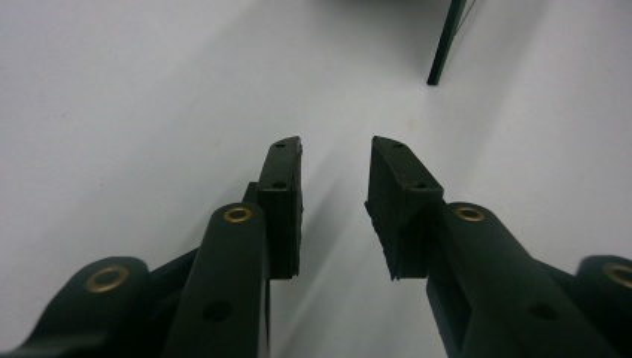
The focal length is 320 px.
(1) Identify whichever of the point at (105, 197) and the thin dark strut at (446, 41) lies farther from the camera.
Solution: The thin dark strut at (446, 41).
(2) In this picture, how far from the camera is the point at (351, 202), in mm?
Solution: 135 mm.
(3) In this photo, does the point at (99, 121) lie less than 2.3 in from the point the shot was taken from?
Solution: No.
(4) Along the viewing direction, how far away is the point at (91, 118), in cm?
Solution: 13.5 cm.
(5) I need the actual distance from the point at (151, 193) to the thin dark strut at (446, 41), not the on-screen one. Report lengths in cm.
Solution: 15.8 cm.
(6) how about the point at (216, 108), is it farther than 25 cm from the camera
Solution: No.
